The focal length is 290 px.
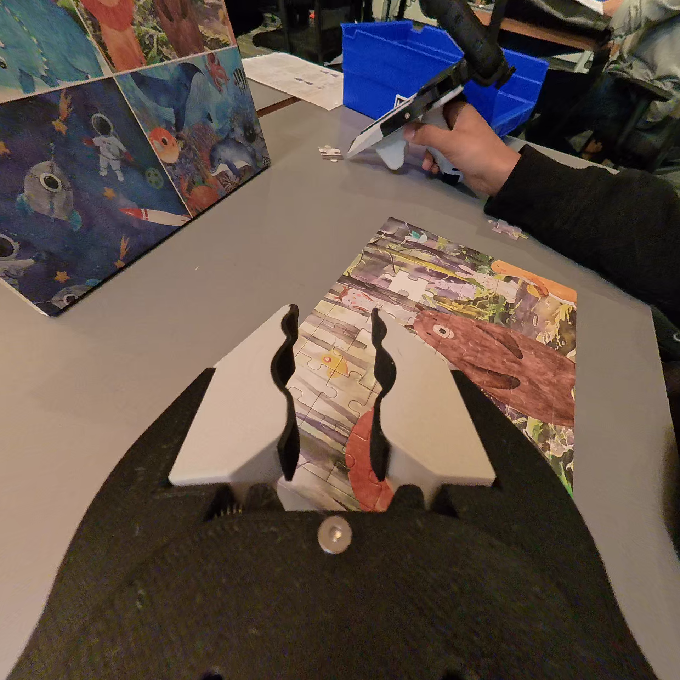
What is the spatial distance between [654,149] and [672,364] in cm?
173.6

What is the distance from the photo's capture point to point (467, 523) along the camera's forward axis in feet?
0.181

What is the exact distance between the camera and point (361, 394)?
0.206 metres

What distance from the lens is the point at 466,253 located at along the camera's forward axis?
0.318 meters

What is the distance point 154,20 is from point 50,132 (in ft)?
0.433

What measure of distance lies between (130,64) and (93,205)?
114 millimetres

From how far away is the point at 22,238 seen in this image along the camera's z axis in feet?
0.614

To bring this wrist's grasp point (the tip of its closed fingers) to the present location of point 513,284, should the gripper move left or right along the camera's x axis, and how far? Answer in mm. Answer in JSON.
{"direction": "right", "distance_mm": 179}

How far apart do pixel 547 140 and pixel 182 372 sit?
79.23 inches

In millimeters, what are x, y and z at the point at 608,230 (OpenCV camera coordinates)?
(277, -113, 295)

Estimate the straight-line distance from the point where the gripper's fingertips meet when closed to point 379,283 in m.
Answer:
0.132

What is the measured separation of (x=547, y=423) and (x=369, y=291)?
0.173 metres

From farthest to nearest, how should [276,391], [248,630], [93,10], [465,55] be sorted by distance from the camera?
1. [465,55]
2. [93,10]
3. [276,391]
4. [248,630]

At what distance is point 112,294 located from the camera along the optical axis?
0.756 feet

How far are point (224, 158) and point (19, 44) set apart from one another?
157 millimetres

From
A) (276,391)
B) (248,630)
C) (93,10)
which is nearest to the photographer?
(248,630)

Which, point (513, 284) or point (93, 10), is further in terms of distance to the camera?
point (513, 284)

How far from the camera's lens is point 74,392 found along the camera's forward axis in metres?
0.183

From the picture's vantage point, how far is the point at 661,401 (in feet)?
0.763

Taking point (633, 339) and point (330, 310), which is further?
point (633, 339)

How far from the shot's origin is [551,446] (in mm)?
199

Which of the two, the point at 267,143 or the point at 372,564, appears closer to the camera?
the point at 372,564

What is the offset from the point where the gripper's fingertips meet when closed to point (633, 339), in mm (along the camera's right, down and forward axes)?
(278, 14, 117)

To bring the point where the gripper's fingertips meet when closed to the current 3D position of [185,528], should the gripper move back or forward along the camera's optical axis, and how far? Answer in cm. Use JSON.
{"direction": "back", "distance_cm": 9.8}

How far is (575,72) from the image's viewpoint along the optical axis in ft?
3.805

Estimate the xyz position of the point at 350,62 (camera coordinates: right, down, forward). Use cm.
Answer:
(1.8, -46.8, 48.1)

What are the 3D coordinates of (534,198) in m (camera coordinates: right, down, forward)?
(0.219, -0.159, 0.320)
